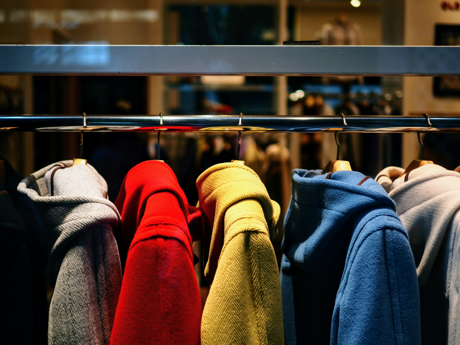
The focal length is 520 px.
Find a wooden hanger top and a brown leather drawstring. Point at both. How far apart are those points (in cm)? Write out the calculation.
Wooden hanger top: pixel (417, 161), depth ≈ 96.5 cm
Brown leather drawstring: pixel (52, 179), depth ≈ 89.4 cm
Offset in the image plane ≈ 65.8 cm
Depth offset = 96.5 - 89.4 = 7.1 cm
Distance = √(offset in the image plane² + depth offset²) = √(65.8² + 7.1²) = 66.2 cm
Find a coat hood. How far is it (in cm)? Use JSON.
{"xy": [66, 206], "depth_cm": 78.6}
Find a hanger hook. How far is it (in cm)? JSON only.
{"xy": [158, 136], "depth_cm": 98.0}
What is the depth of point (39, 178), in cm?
94.6
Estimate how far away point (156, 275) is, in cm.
72.8
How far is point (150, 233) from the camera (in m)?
0.733
